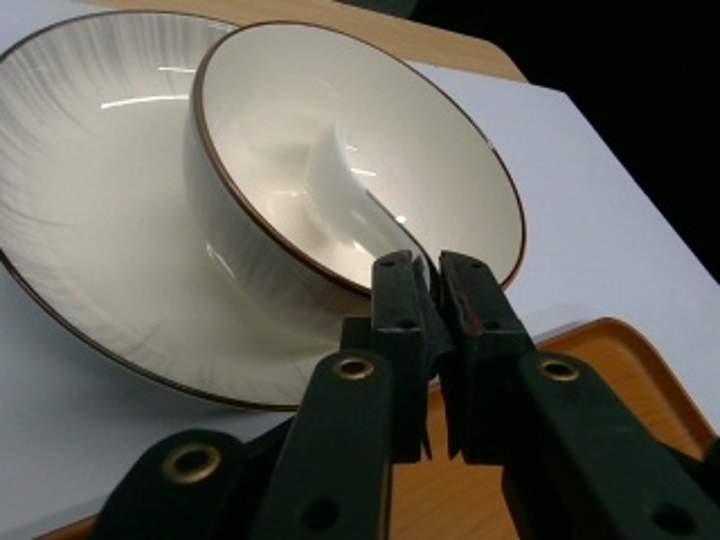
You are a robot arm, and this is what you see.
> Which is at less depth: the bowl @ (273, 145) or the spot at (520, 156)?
bowl @ (273, 145)
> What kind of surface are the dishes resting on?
A flat white surface
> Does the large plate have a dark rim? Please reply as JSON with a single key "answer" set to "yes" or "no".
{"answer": "yes"}
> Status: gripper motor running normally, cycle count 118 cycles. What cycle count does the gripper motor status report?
The status reports a count of 118 cycles.
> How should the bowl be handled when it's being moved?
Hold it gently but securely and set it down softly, since it looks like ceramic that could chip or break.
